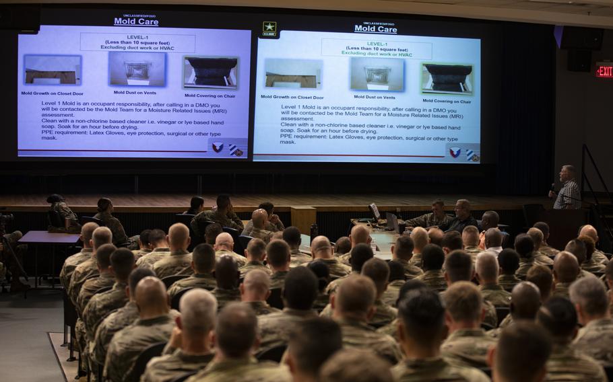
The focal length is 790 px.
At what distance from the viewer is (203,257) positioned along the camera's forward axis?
4742 millimetres

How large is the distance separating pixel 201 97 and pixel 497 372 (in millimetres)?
9963

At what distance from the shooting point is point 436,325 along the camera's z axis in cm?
255

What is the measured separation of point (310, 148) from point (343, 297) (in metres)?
9.13

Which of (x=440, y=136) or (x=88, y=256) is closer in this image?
(x=88, y=256)

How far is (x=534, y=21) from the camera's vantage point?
11.5 metres

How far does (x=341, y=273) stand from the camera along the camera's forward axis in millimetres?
5309

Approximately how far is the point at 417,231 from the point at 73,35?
7.32 m

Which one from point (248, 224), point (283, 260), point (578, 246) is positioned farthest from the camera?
point (248, 224)

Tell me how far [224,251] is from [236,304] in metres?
3.30

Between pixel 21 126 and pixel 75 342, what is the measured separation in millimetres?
5842

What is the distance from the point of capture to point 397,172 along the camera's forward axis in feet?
41.1

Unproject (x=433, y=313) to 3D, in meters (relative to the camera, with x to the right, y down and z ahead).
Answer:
(0.41, 0.40, 2.57)

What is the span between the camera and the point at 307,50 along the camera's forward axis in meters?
12.2

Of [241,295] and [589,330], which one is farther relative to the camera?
[241,295]

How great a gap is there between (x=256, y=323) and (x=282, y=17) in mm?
9989

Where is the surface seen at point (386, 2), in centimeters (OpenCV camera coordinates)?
(110, -259, 1086)

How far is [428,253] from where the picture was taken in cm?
494

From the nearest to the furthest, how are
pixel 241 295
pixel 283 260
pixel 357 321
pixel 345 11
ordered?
pixel 357 321 < pixel 241 295 < pixel 283 260 < pixel 345 11

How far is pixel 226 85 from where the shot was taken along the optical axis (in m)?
11.9

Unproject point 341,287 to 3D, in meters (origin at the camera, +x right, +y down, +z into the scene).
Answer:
(0.14, 0.39, 3.16)

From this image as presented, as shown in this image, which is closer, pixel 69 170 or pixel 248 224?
pixel 248 224

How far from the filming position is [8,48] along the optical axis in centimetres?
1138
